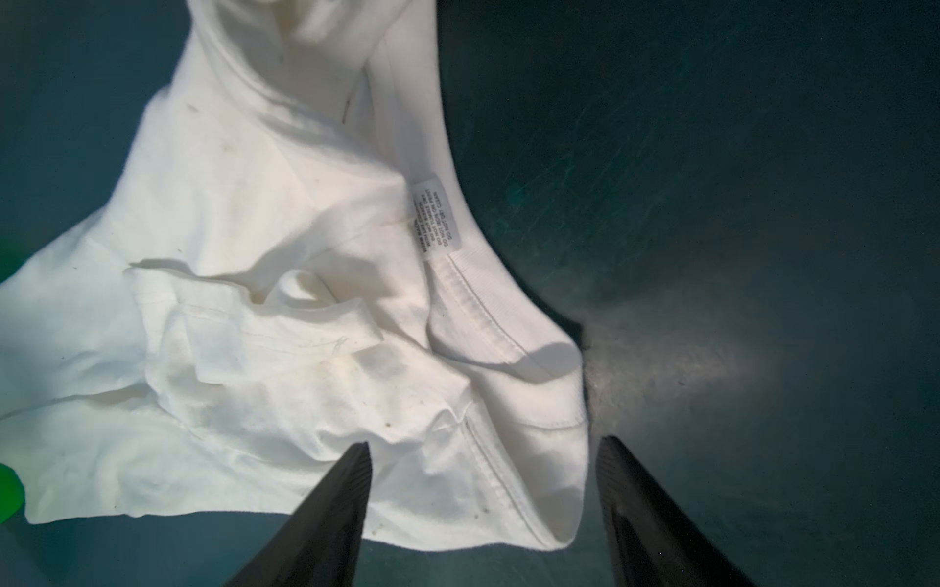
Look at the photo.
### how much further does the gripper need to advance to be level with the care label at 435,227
roughly 6.9cm

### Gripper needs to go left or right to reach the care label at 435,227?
left

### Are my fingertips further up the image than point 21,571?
yes

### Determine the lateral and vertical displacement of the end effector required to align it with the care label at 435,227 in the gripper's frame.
left: 1.3cm, up: 4.4cm

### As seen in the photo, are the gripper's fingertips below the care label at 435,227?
yes

